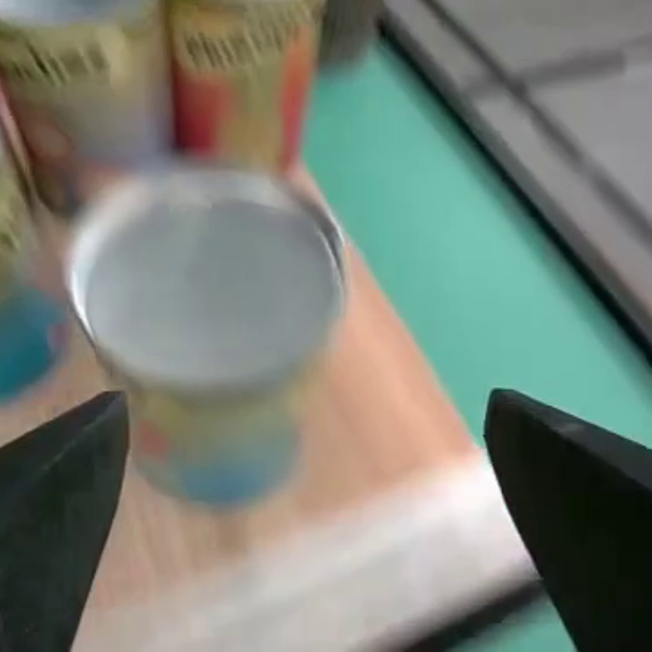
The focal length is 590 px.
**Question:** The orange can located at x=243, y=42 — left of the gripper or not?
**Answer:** yes

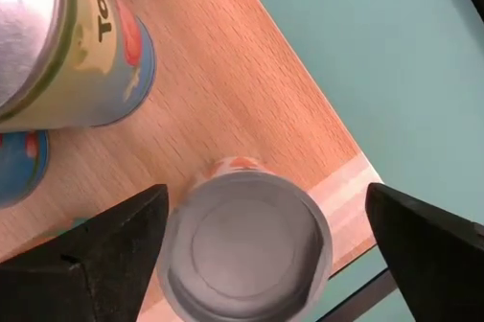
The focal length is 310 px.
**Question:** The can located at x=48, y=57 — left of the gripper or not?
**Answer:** yes

